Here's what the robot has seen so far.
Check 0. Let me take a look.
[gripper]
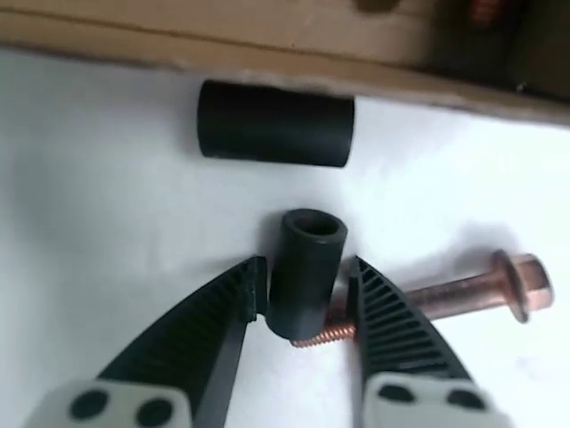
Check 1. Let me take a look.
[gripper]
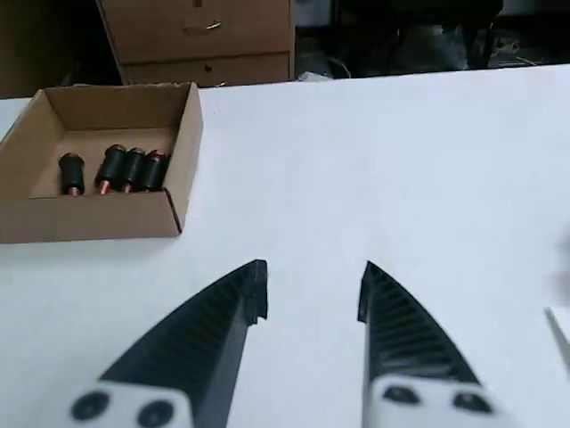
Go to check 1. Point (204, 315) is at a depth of 4.2 inches.
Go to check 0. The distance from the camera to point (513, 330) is 5.5 inches.
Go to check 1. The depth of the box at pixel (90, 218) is 11.8 inches.
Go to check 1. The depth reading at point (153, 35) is 45.4 inches.
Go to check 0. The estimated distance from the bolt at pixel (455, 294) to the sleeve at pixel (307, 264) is 1.9 inches.
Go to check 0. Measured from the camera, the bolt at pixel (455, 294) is 4.8 inches away.
